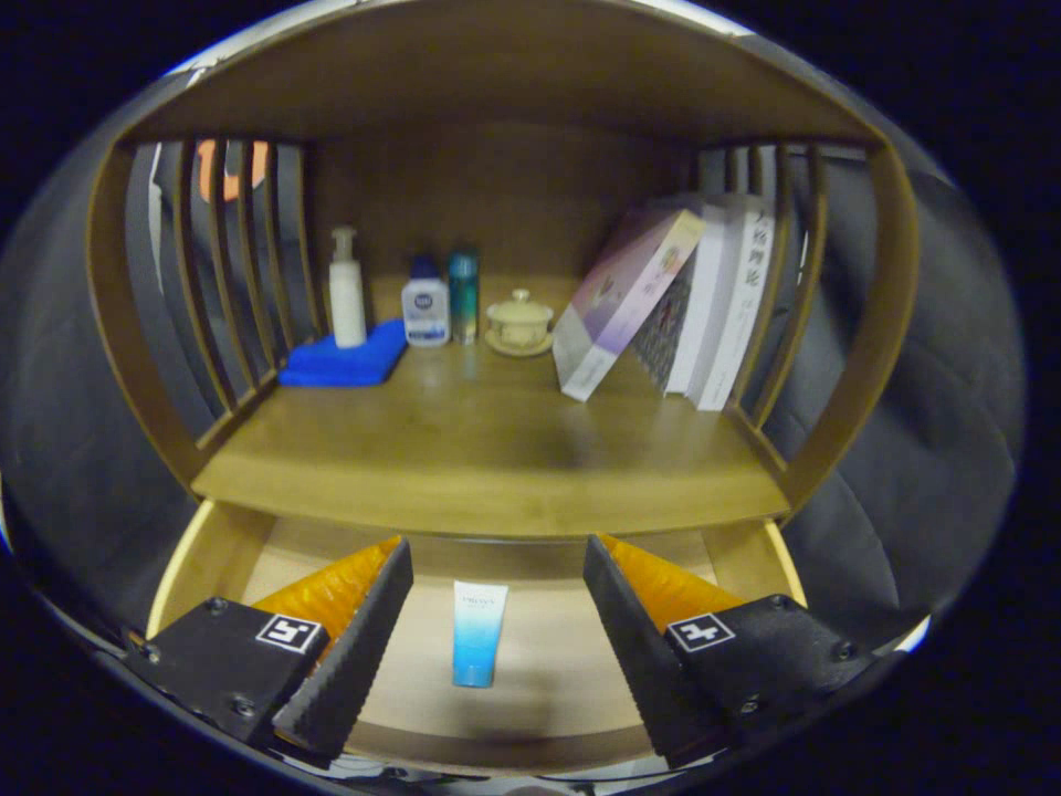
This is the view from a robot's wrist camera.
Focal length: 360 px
In a coordinate system for this image where y increases upward, would the blue-and-white tube get a higher y value than the lidded cup? No
Cropping in from just one edge, from which edge, bottom or top, would the blue-and-white tube survive longer than the lidded cup? Top
